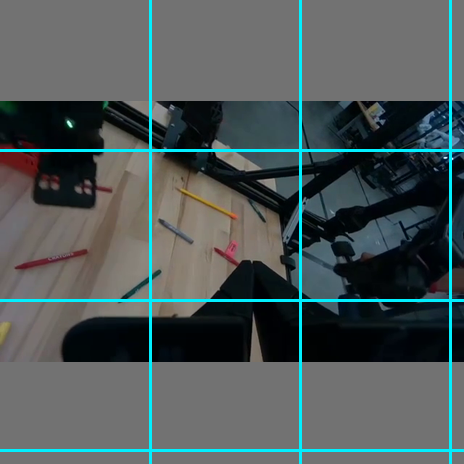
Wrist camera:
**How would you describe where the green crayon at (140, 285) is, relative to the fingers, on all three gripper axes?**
left 172 mm, down 166 mm and forward 252 mm

